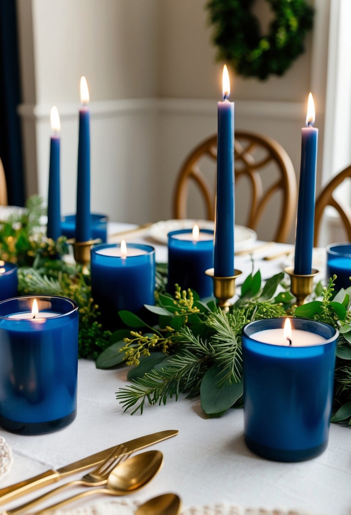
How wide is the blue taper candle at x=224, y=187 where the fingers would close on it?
2 cm.
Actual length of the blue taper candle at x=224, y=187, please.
23 cm.
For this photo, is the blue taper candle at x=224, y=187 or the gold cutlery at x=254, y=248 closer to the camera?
The blue taper candle.
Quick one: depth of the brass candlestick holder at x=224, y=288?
101 cm.
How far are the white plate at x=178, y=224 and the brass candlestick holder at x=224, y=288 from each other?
68 cm.
